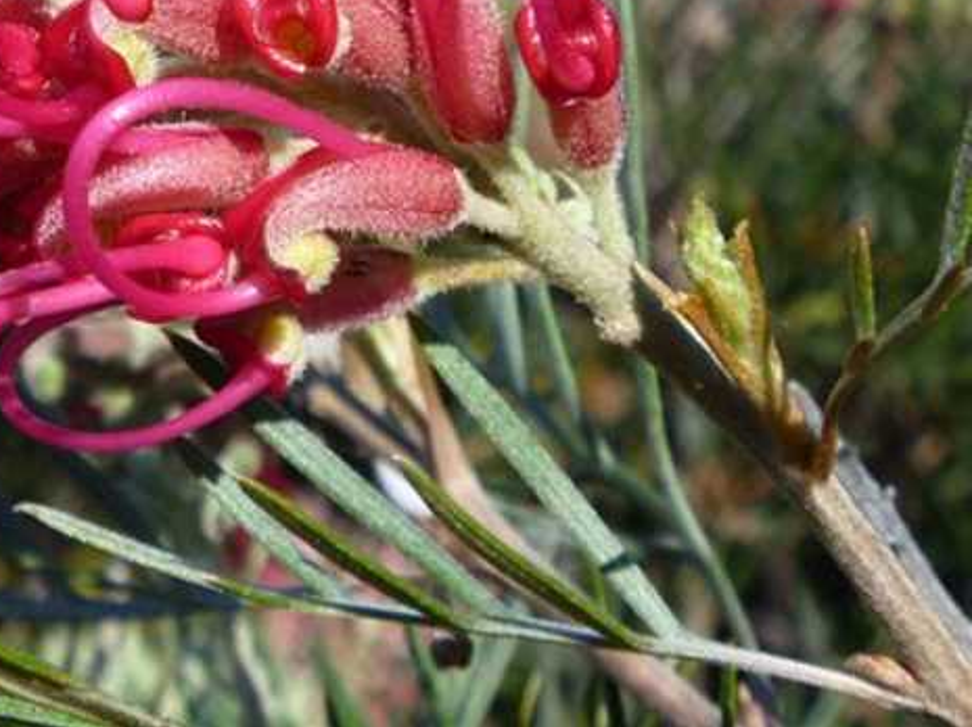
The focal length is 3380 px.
Need depth of point (109, 47) from the camera. Use mm. Just the number. -> 170
I want to know how far the dark red flower tip at pixel (285, 11) is from the camera. Use mm. Just the number. -> 172
Point (322, 15) is how far from the camera (mm)? Just the number. -> 169
What is the Euclidean distance between the green needle-like leaf at pixel (352, 489) and the narrow green leaf at pixel (477, 625) (mm)? Just the number. -> 10
Can you tell how far the narrow green leaf at pixel (477, 625) is from the camera (mm)? Just the number. -> 163
